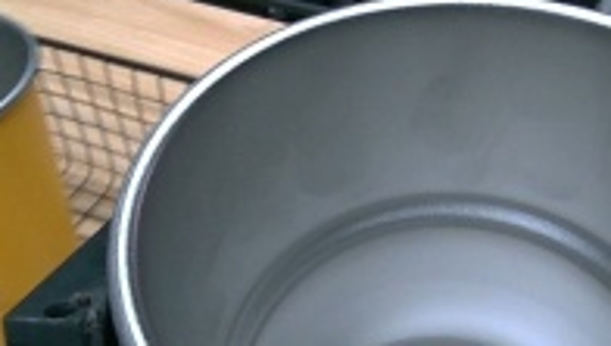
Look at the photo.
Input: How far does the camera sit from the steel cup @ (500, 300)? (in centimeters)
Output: Roughly 12.0 cm.
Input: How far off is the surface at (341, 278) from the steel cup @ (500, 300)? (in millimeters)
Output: Around 30 mm, point to point.
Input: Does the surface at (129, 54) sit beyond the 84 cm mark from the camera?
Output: no
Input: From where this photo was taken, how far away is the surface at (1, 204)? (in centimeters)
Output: 21.8 cm.
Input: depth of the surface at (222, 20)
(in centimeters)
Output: About 46.4 cm.
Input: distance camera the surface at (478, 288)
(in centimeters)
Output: Estimated at 12.0 cm.
